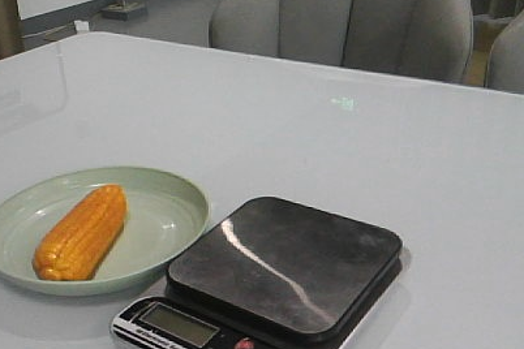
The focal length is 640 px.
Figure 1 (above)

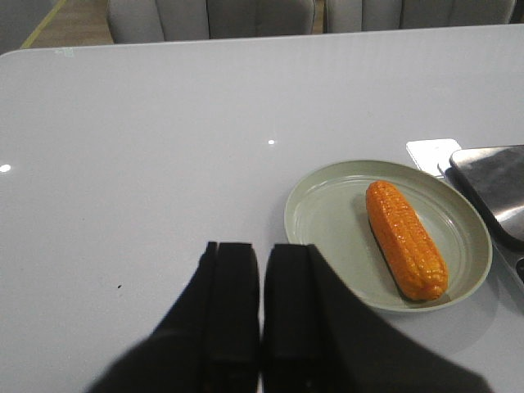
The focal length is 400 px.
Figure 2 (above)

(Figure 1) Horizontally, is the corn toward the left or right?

Left

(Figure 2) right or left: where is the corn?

Right

